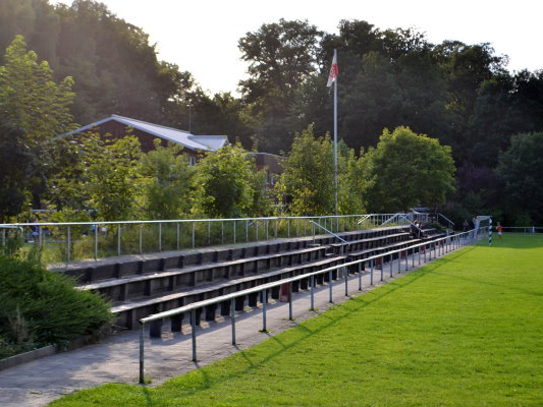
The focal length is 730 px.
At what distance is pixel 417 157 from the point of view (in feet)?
197

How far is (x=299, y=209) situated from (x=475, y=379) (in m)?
30.9

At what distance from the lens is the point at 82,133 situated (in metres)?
20.3

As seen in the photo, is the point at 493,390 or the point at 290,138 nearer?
the point at 493,390

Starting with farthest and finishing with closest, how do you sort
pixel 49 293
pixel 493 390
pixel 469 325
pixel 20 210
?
pixel 20 210
pixel 469 325
pixel 49 293
pixel 493 390

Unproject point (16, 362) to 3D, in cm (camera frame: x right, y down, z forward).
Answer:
(-320, 201, 926)

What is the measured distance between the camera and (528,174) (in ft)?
245

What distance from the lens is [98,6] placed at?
245 ft

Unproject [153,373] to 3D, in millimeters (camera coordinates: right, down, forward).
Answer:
(-1431, 2066, 8893)

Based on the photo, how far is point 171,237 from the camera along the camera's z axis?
59.3ft

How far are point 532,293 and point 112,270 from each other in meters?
10.7

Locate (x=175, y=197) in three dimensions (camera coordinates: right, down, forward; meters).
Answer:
(-3.03, -0.18, 23.27)

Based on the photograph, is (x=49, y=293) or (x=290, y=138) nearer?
(x=49, y=293)

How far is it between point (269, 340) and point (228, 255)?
8.36 metres

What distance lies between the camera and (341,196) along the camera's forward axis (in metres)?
42.1

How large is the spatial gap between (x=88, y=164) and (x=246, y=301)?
619 cm

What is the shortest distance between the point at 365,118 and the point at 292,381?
224ft

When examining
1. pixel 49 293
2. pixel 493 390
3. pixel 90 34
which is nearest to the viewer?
pixel 493 390

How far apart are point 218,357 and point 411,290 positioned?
10354 mm

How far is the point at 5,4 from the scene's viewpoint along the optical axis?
2216 inches

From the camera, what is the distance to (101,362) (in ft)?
31.4

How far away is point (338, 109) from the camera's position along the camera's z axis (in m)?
77.6

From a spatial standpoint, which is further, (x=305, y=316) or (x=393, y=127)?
(x=393, y=127)
